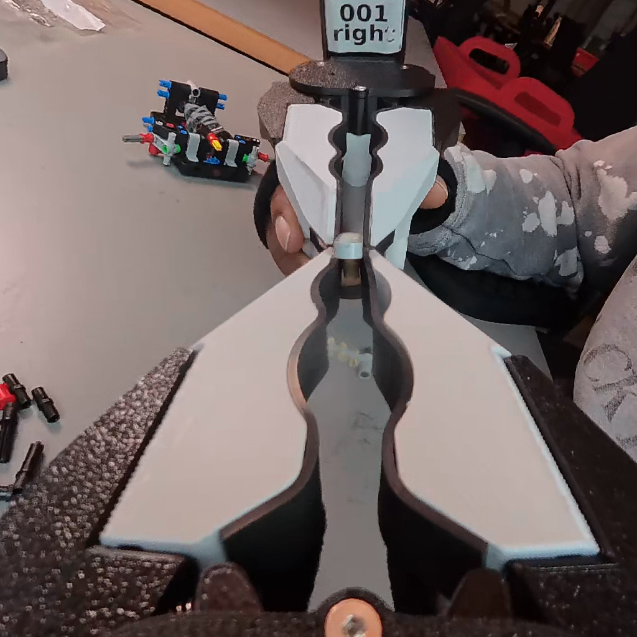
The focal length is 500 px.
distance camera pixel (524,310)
Depth: 16.2 inches.
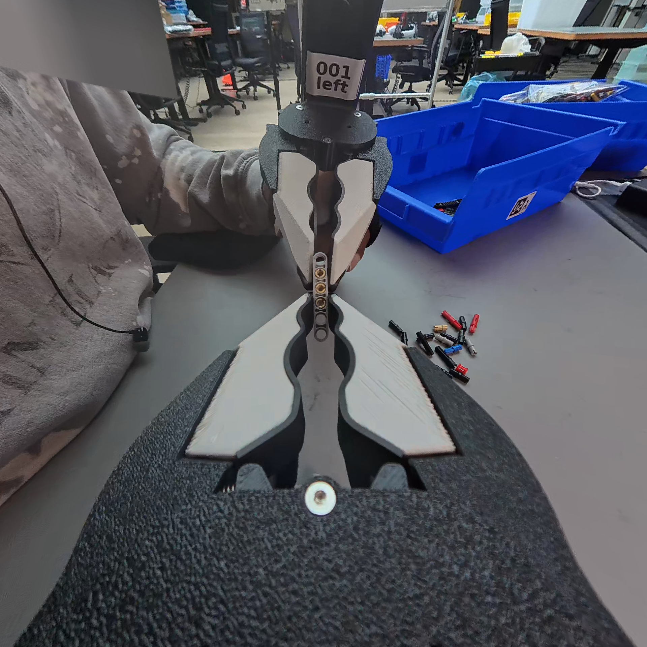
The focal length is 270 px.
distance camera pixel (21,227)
Depth: 7.0 inches.
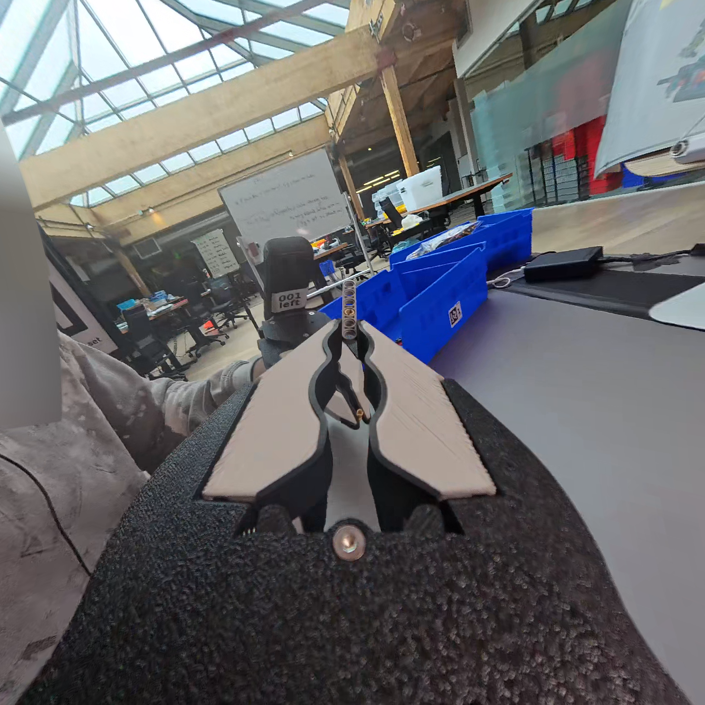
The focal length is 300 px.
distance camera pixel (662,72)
Depth: 11.3 inches.
